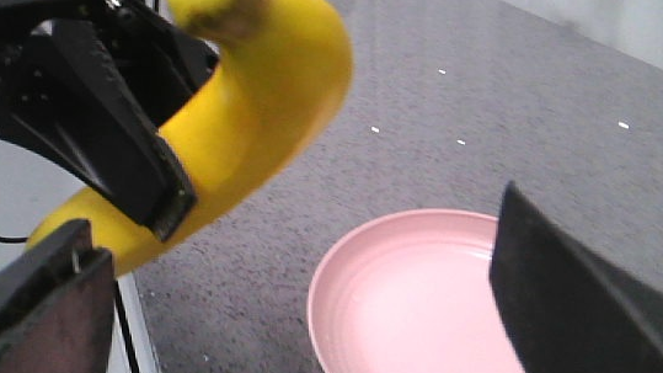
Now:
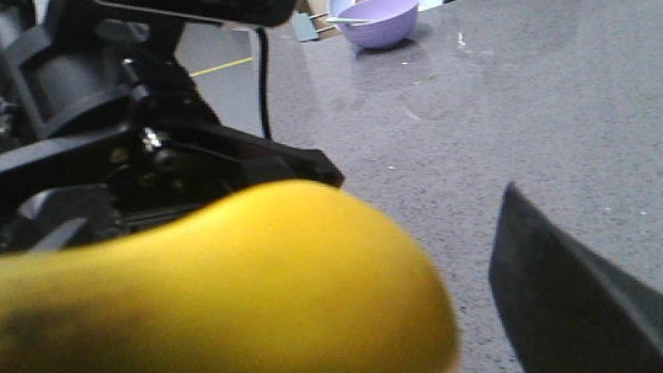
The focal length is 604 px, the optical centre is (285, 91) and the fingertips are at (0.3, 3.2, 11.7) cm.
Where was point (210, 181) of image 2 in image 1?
[143, 44]
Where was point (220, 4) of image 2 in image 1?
out of view
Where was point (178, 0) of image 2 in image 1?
out of view
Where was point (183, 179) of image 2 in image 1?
[119, 40]
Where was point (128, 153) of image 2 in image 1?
[89, 10]
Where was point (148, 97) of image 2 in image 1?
out of view
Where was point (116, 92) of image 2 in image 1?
out of view
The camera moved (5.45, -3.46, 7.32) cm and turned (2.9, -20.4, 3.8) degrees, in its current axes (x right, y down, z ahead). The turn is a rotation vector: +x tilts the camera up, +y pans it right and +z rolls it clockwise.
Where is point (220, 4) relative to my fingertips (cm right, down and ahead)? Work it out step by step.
In image 1: out of view, so can't triangulate
Depth by eye ~ 19.6 cm
Right of the camera = (x - centre x) * depth / focal length = (220 - 285) * 19.6 / 604 = -2.1 cm
Down from the camera = (y - centre y) * depth / focal length = (4 - 91) * 19.6 / 604 = -2.8 cm
From the fingertips = (right, down, depth) - fingertips = (-2.1, -2.8, 19.6) - (0.3, 3.2, 11.7) = (-2.4, -6.0, 7.9) cm
If I closed now, would that point be between the fingertips? no
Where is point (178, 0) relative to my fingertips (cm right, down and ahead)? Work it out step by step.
In image 1: out of view, so can't triangulate
Depth by eye ~ 18.6 cm
Right of the camera = (x - centre x) * depth / focal length = (178 - 285) * 18.6 / 604 = -3.3 cm
Down from the camera = (y - centre y) * depth / focal length = (0 - 91) * 18.6 / 604 = -2.8 cm
From the fingertips = (right, down, depth) - fingertips = (-3.3, -2.8, 18.6) - (0.3, 3.2, 11.7) = (-3.6, -6.0, 6.9) cm
If I closed now, would that point be between the fingertips? no
